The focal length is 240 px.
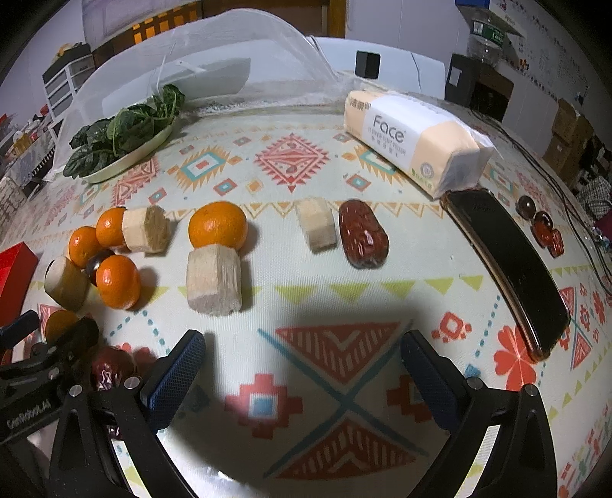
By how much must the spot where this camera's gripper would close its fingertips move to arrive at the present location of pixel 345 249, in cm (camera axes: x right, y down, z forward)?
(2.4, -4.5, 0.6)

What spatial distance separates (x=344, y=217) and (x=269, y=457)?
133 mm

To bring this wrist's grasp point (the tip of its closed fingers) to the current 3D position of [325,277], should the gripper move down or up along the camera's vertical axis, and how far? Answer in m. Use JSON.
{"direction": "up", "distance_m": 0.028}

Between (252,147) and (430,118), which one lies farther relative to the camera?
(252,147)

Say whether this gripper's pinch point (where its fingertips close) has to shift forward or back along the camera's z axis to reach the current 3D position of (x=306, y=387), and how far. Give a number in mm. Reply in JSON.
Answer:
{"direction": "back", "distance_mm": 28}

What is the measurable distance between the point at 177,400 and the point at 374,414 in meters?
0.089

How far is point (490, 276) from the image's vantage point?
0.435 ft

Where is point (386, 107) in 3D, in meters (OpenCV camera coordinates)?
(0.078, -0.146, 0.173)

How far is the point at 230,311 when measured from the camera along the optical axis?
0.121 metres

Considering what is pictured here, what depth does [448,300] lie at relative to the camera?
125 mm

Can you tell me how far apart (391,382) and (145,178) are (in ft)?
0.954

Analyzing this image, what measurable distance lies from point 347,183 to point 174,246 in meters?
0.146

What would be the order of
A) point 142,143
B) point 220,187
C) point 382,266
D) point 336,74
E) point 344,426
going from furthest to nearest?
1. point 336,74
2. point 142,143
3. point 220,187
4. point 382,266
5. point 344,426

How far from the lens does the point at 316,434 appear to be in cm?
8.8

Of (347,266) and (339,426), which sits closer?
(339,426)

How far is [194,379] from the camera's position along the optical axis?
4.01 inches

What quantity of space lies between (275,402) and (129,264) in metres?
0.112

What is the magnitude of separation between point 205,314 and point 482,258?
19.7cm

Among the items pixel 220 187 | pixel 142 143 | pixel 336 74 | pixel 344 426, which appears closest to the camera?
pixel 344 426

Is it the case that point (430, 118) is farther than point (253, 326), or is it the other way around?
point (430, 118)

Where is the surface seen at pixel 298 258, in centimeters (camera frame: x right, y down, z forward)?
(-0.3, -0.4, 14.5)

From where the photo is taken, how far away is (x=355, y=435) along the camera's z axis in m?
0.087

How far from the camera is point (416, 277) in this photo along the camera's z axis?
135 millimetres

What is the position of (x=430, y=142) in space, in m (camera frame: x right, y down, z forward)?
(0.099, -0.094, 0.145)

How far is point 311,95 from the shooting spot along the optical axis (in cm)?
26.0

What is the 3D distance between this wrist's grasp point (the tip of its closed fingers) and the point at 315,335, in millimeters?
14

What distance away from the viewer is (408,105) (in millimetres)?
165
